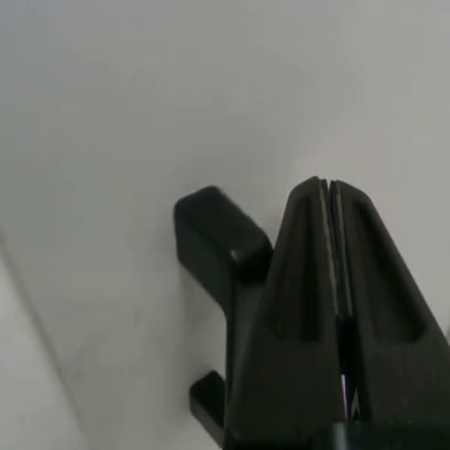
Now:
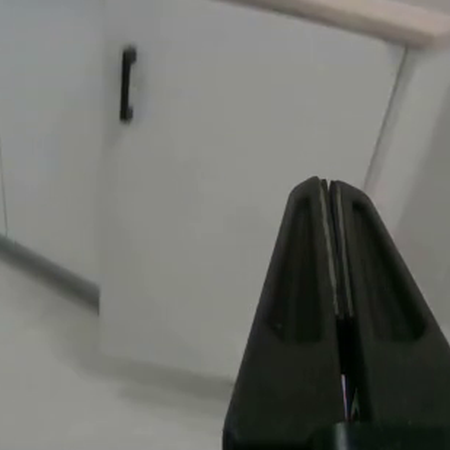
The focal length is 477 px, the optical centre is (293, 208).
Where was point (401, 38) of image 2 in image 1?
out of view
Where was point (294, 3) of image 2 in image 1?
out of view
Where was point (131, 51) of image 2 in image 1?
out of view
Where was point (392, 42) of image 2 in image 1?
out of view
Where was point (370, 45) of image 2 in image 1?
out of view
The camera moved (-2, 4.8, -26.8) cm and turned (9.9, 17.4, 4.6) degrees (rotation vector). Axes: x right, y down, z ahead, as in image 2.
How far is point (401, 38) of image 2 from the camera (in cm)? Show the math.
Match in image 1: out of view, so can't triangulate
Depth by eye ≈ 60.3 cm
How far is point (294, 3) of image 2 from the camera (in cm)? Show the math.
Match in image 1: out of view, so can't triangulate
Depth by eye ≈ 63.9 cm
